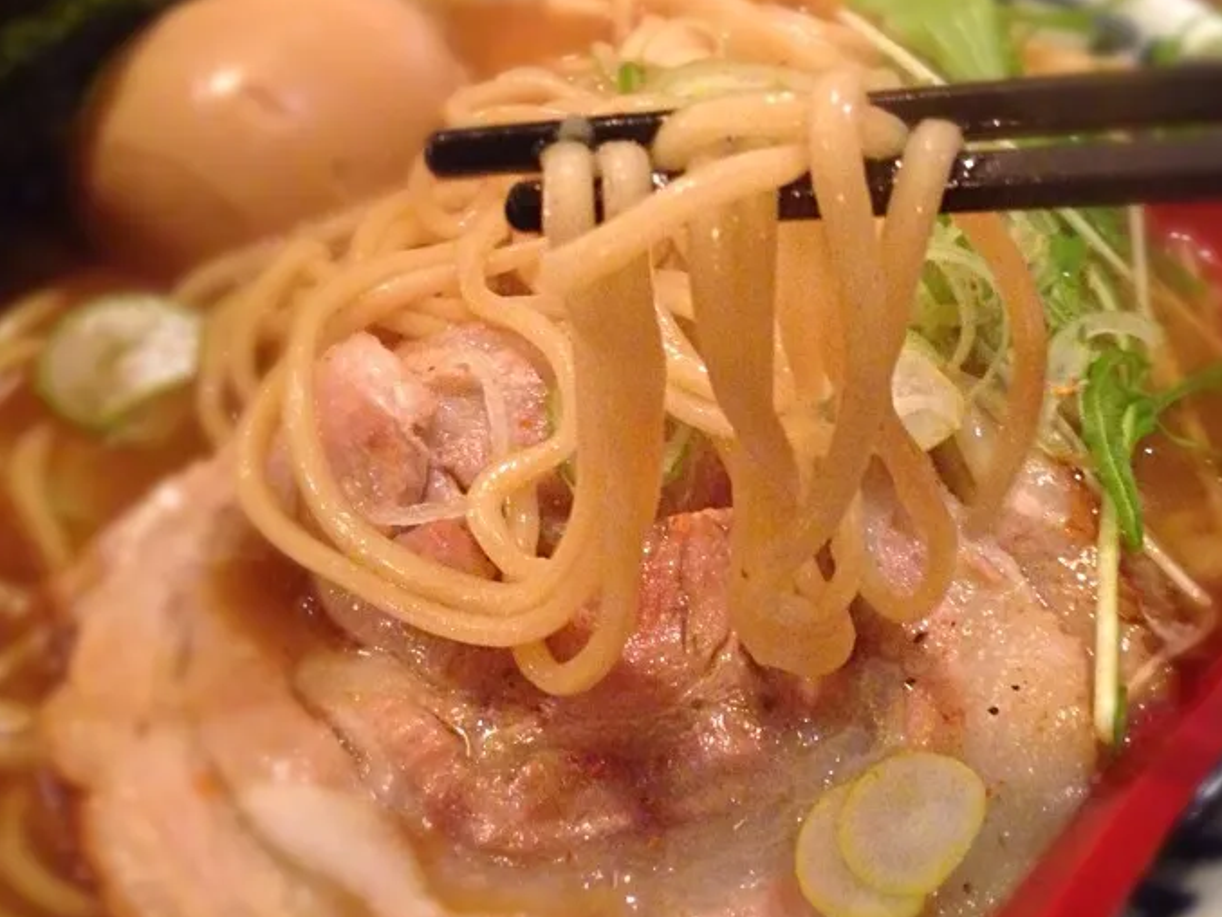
Tell me the distance between the camera and the soft-boiled egg half. Maybe 11 in.
